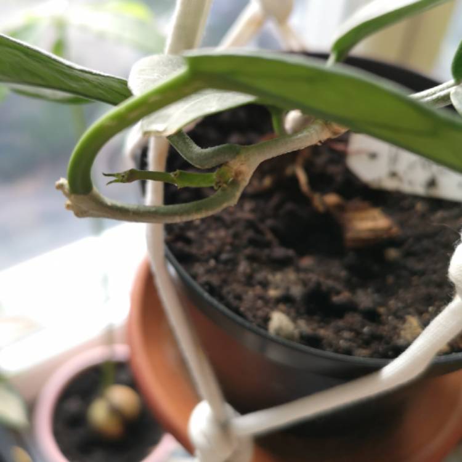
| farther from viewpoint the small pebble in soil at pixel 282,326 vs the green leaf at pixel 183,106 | small pebble in soil |
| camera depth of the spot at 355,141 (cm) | 35.7 |
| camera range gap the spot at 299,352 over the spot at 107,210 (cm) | 5.4 |
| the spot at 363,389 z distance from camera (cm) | 24.5 |
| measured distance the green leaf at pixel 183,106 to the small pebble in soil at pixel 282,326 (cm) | 11.7 |
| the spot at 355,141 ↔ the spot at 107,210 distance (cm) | 18.0 |
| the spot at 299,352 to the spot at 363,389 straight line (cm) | 2.4 |
